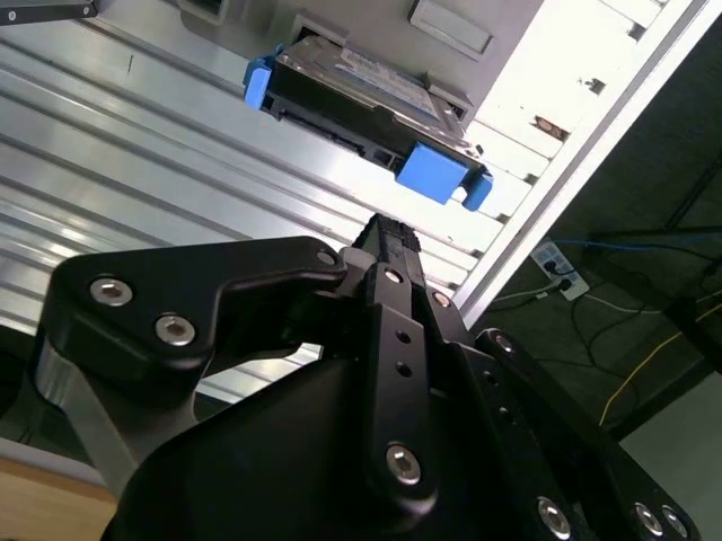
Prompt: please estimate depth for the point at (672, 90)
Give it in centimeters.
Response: The camera is separated from the point at (672, 90) by 106.7 centimeters.

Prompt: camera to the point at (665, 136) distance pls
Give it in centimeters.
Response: The point at (665, 136) sits 112.2 centimeters from the camera.

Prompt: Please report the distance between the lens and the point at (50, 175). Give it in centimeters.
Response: In this image, the depth of the point at (50, 175) is roughly 37.6 centimeters.

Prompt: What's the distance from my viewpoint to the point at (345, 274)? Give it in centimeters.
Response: Looking through the camera, the point at (345, 274) is about 11.6 centimeters away.

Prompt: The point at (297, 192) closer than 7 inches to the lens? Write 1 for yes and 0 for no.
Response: 0

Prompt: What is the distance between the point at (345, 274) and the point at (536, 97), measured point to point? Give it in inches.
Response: The real-world distance between the point at (345, 274) and the point at (536, 97) is approximately 11.2 inches.

